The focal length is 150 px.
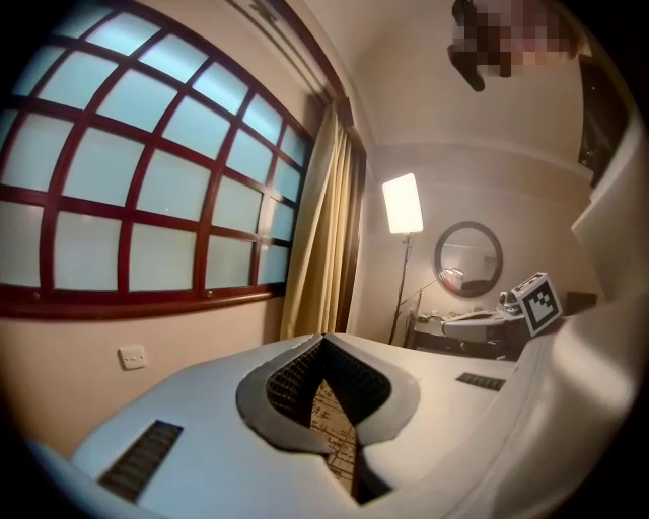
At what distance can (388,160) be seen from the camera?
65.78 inches

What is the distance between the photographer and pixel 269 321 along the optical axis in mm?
835

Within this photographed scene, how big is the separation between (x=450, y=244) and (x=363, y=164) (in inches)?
47.46

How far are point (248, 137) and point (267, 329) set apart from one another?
1.035m

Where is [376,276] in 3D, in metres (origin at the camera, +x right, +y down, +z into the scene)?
(0.596, 0.223, 1.617)

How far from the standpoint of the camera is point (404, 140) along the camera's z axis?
1.550 m

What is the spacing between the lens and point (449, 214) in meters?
1.343

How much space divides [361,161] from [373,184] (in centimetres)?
61.0

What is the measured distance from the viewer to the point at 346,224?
119.1cm

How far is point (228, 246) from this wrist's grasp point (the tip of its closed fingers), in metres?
0.643

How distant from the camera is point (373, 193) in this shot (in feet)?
5.649

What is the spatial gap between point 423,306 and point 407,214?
3.381 ft

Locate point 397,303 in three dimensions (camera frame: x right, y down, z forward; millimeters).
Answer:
(797, 511, 1501)

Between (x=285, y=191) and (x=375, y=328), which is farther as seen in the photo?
(x=375, y=328)

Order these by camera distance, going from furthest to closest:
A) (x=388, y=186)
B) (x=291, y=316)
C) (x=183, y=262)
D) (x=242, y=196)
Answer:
(x=388, y=186)
(x=291, y=316)
(x=242, y=196)
(x=183, y=262)

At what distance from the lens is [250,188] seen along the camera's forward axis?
25.66 inches

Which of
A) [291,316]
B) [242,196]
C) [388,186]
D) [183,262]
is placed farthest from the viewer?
[388,186]

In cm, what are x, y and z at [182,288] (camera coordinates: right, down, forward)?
(-51.0, 11.8, 43.4)

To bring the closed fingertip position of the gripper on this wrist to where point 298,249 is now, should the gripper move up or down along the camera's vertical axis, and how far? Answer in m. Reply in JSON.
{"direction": "up", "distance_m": 0.088}

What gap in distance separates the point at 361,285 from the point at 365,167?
1197 millimetres

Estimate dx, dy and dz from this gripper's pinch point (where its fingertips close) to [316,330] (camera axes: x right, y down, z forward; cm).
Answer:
(-4.2, 40.7, 77.0)

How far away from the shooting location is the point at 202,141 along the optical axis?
0.407m

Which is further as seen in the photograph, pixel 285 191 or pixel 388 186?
pixel 388 186

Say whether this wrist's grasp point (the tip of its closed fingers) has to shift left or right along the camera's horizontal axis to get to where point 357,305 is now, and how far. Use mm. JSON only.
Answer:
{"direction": "right", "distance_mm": 386}

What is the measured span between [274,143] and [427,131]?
1.804 m

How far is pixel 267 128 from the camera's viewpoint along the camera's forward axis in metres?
0.647

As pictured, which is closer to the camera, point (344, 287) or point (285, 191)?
point (285, 191)
